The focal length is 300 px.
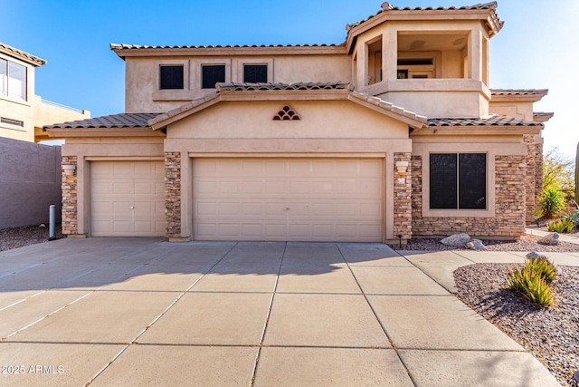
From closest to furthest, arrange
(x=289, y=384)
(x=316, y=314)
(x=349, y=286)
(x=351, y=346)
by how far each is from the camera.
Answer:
(x=289, y=384), (x=351, y=346), (x=316, y=314), (x=349, y=286)

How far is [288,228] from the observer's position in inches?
360

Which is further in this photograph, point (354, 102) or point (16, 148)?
point (16, 148)

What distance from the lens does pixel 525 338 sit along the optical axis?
353 cm

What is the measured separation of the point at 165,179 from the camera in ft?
29.9

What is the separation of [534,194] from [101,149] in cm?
1681

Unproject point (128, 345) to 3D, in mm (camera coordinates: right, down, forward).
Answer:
(-1788, 1693, 3346)

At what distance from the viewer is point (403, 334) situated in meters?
3.61

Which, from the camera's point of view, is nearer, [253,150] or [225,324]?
[225,324]

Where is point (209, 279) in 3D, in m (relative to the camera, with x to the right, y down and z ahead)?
(-1.49, 1.60, 5.60)

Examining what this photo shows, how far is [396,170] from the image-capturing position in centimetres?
873

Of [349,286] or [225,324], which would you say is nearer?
[225,324]

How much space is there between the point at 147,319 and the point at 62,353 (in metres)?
0.93

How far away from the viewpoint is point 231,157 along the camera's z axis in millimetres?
9117

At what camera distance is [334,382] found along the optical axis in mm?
2750

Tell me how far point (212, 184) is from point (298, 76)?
20.6ft

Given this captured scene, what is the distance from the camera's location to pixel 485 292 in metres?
4.88

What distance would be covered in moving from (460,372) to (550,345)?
133cm

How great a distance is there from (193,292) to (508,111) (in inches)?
565

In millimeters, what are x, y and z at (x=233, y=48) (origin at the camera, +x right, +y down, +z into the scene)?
(-2295, -5970, 12391)

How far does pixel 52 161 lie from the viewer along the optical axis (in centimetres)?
1319

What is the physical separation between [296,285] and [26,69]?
23953mm

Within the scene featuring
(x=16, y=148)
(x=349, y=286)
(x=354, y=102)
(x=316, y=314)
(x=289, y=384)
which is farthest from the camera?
(x=16, y=148)
